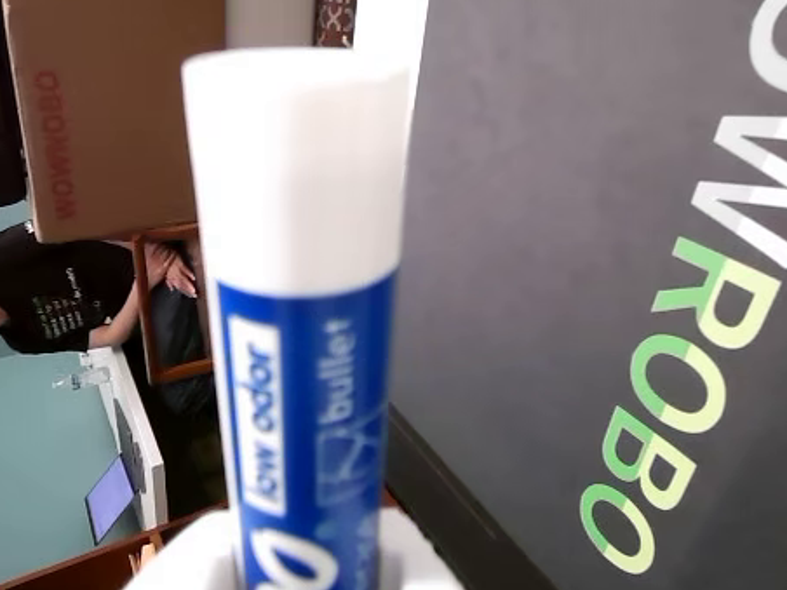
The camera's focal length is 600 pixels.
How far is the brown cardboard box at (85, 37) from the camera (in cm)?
59.2
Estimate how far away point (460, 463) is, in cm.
37.5
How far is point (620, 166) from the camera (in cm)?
24.7
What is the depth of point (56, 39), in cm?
60.8
